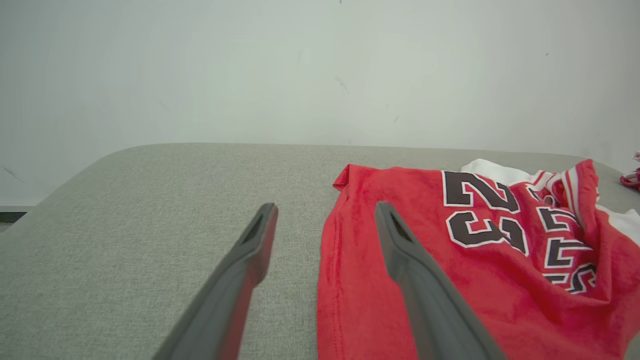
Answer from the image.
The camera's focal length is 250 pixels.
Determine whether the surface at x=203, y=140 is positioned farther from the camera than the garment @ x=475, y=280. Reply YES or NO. YES
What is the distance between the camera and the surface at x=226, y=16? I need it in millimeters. approx. 505 mm
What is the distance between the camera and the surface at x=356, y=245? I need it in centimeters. approx. 22.6 cm
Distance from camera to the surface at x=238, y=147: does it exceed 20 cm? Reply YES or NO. YES
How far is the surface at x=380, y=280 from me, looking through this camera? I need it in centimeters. approx. 20.1 cm
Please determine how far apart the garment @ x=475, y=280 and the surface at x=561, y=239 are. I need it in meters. approx. 0.090 m
